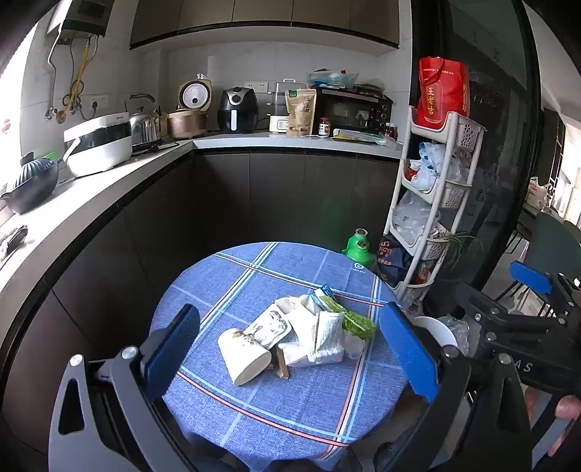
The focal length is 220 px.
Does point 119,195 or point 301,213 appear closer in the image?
point 119,195

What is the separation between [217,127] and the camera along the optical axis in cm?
128.6

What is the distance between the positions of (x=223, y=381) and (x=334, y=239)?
1.227 meters

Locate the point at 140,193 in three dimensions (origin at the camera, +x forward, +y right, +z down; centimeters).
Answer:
(59.7, -49.2, -15.6)

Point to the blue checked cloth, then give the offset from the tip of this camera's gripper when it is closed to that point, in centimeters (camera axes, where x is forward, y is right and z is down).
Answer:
(276, 399), offset (16.1, -2.3, 21.9)

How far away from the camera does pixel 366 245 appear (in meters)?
1.148

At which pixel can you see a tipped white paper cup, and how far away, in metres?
(244, 357), 0.301 metres

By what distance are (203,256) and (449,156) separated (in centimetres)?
141.9

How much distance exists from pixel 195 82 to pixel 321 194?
44.02 inches

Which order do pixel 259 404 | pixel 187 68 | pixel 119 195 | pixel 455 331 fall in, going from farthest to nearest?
1. pixel 187 68
2. pixel 455 331
3. pixel 119 195
4. pixel 259 404

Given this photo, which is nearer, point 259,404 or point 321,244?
point 259,404

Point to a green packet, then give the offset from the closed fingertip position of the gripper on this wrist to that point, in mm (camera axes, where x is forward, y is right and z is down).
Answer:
(357, 321), offset (252, 124, 115)

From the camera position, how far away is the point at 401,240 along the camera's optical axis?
41.94 inches

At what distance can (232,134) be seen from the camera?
114.5 cm

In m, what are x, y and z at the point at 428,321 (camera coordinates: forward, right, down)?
(0.542, 0.409, 0.238)

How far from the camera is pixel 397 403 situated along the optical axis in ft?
0.917

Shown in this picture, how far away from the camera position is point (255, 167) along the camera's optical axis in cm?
115.4

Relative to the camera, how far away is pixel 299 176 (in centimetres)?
120.5

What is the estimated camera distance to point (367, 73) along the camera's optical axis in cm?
129.3

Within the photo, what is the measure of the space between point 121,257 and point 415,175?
3.998ft

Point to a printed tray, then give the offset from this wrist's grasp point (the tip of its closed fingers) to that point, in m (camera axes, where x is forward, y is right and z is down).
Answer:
(268, 326), offset (0.239, -0.039, 0.115)
